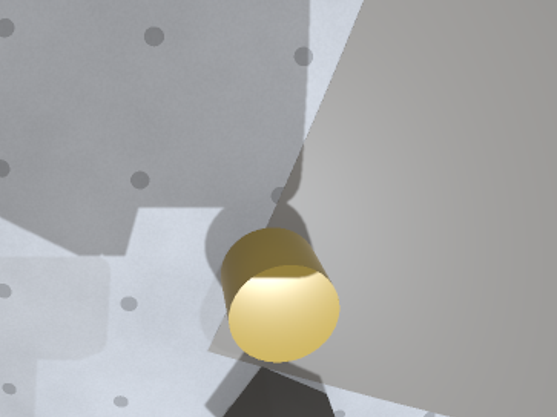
Prompt: Which of the two, pixel [98, 3] or pixel [392, 77], is further from the camera?
Response: pixel [392, 77]

Prompt: From where this photo was taken, how far away is the cylinder at [278, 296]? I need it in centimeters. Digits only.
Response: 13.1

Prompt: What distance separates pixel [212, 80] from the camera? I need it in centimeters. Digits only.
Response: 13.3

Prompt: What's the z-distance of pixel [553, 147] from the camera? I need it in centimeters. Digits only.
Response: 15.9

Prompt: Give me the range from the camera to pixel [172, 54]. I need it in centimeters. Digits only.
Response: 12.9

